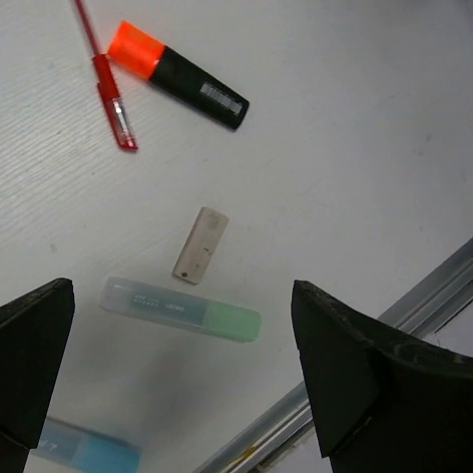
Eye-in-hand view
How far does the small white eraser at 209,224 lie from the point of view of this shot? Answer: Close to 28.9 cm.
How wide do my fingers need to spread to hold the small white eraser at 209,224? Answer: 2.2 cm, roughly.
